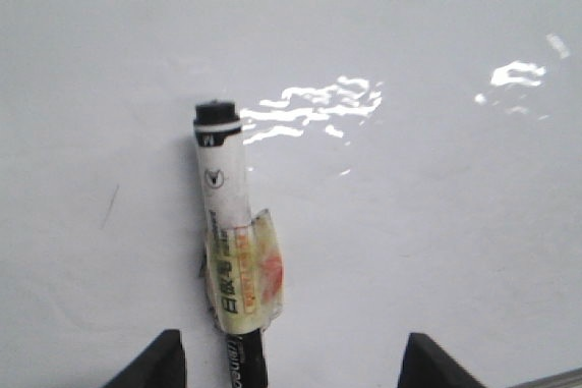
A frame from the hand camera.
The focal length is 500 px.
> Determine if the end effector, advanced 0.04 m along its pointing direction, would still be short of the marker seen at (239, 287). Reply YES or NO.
YES
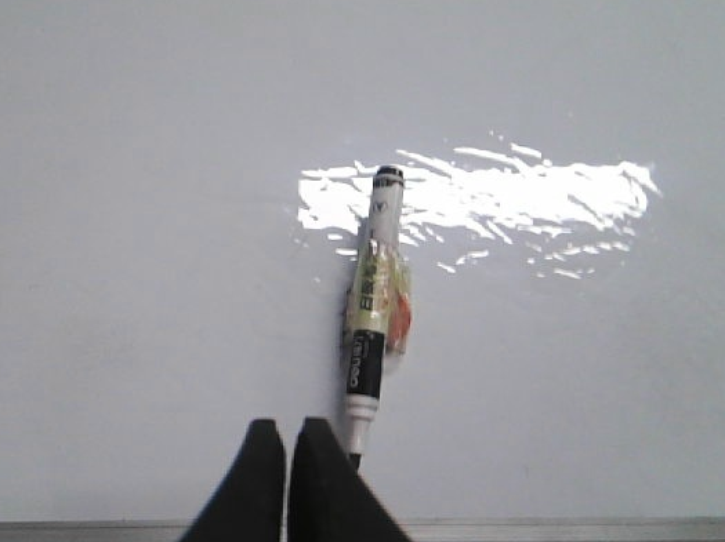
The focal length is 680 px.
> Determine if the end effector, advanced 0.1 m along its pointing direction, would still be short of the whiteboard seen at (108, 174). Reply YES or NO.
YES
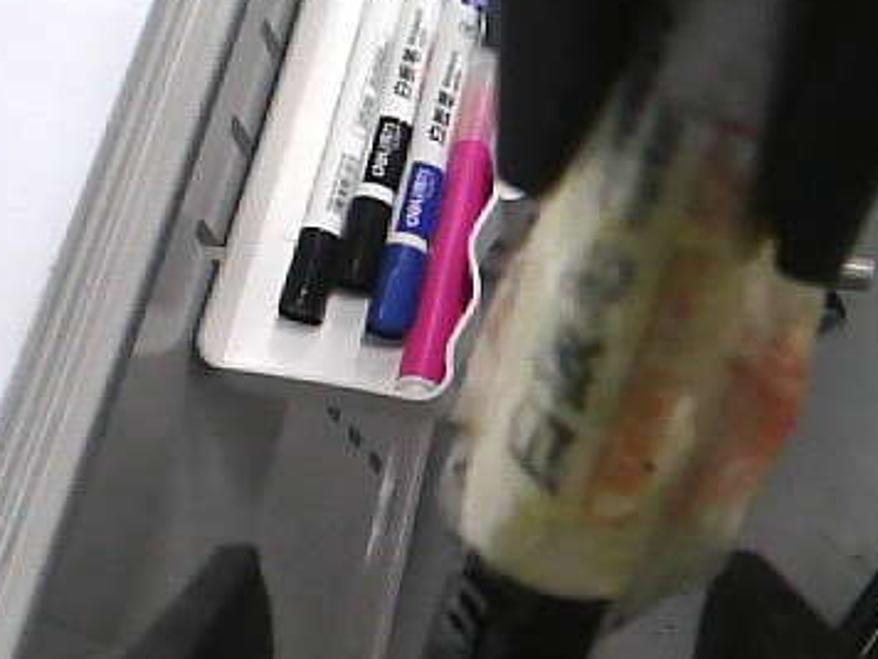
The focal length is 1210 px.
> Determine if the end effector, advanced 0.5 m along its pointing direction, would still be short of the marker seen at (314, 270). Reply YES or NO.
NO
